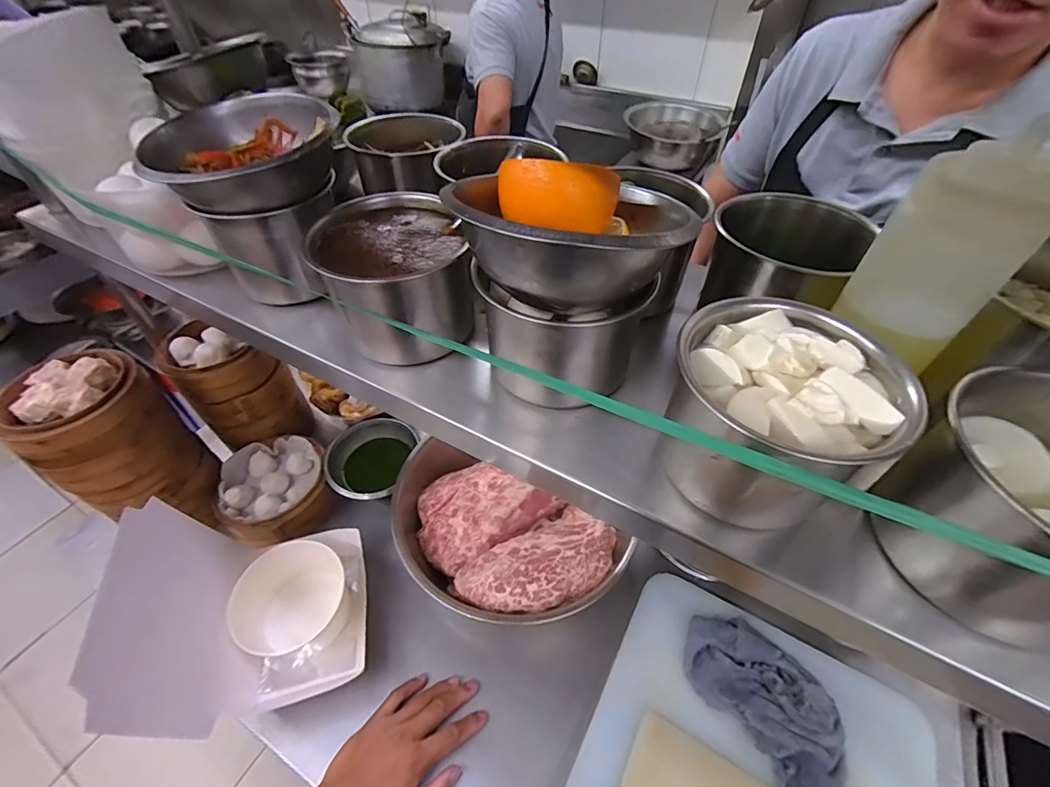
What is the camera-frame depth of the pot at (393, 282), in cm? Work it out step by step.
Edges: (393, 192), (393, 366)
Actual span across the line of sight ≈ 14.0 cm
Span in the image = 366 − 192 = 174 px
Focal length ≈ 450 px
Distance = focal length × actual span ÷ span in the image = 450 × 14.0 ÷ 174 = 36.2 cm
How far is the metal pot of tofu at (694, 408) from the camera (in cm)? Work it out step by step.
Edges: (664, 413), (928, 413)
Actual span across the line of sight ≈ 16.1 cm
Span in the image = 928 − 664 = 264 px
Distance = focal length × actual span ÷ span in the image = 450 × 16.1 ÷ 264 = 27.4 cm
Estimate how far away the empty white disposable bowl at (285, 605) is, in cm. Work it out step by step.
Edges: (229, 598), (344, 598)
Actual span across the line of sight ≈ 15.1 cm
Span in the image = 344 − 229 = 115 px
Distance = focal length × actual span ÷ span in the image = 450 × 15.1 ÷ 115 = 59.1 cm
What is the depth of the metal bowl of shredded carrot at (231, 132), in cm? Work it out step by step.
Edges: (134, 162), (338, 128)
Actual span across the line of sight ≈ 16.8 cm
Span in the image = √((338 − 134)² + (162 − 128)²) = 207 px
Distance = focal length × actual span ÷ span in the image = 450 × 16.8 ÷ 207 = 36.5 cm
